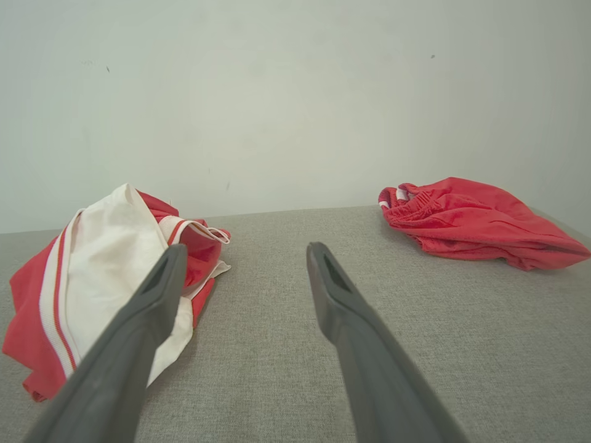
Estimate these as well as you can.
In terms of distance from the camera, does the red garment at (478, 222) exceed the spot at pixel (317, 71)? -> nope
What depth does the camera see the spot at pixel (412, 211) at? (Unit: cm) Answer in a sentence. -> The camera is separated from the spot at pixel (412, 211) by 33.6 cm.
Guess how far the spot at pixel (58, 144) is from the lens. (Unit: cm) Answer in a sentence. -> The spot at pixel (58, 144) is at a depth of 56.9 cm.
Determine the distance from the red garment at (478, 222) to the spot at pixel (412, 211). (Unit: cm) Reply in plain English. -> Straight-line distance, the red garment at (478, 222) to the spot at pixel (412, 211): 6.2 cm.
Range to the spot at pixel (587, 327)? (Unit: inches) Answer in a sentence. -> The spot at pixel (587, 327) lies at roughly 9.5 in from the camera.
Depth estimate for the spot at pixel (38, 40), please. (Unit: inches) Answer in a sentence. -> Measured from the camera, the spot at pixel (38, 40) is 19.7 in away.
